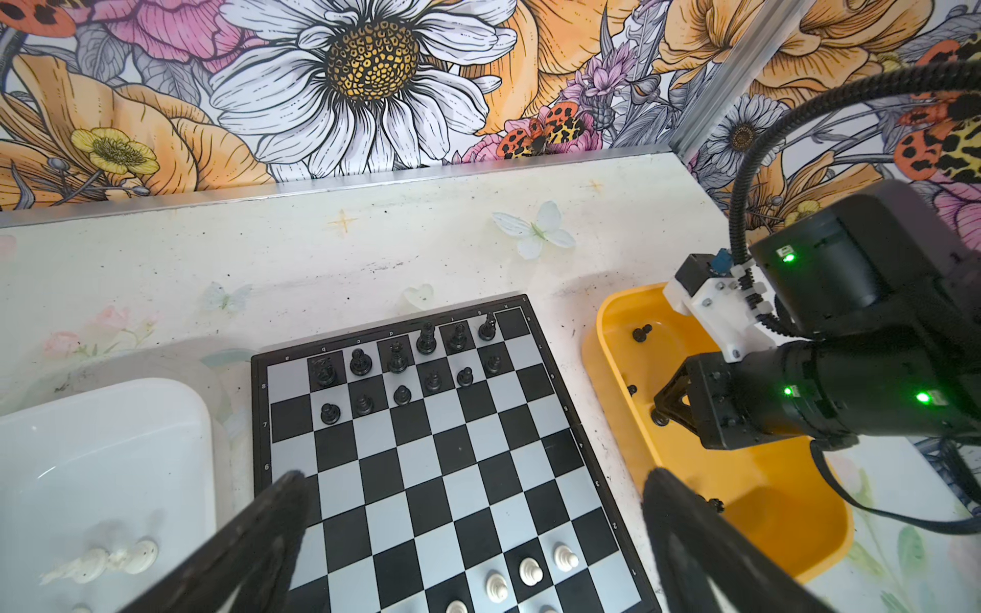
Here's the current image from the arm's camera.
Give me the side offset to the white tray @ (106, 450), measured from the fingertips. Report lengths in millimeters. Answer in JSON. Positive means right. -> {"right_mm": -291}
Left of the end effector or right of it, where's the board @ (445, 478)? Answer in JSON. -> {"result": "left"}
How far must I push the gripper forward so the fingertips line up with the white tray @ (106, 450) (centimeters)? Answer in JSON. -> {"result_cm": 13.4}
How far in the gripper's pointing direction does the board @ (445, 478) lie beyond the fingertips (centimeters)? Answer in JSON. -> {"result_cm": 13.6}
